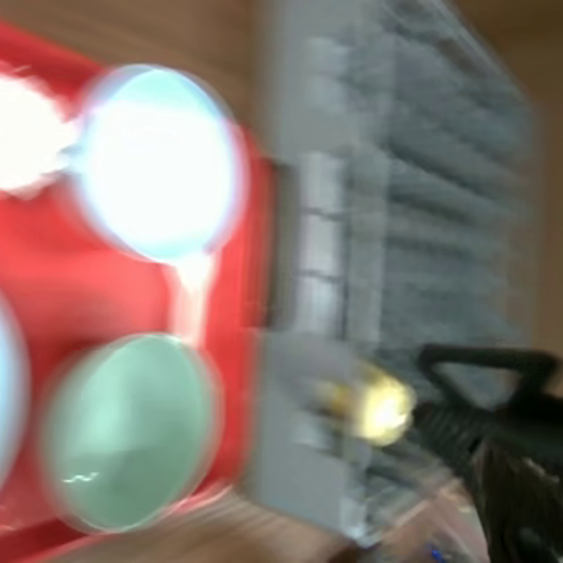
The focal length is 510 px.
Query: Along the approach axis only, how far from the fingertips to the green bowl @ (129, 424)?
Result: About 201 mm
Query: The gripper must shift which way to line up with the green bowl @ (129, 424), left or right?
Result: Left
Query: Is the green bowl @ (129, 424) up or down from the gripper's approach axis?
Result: Down
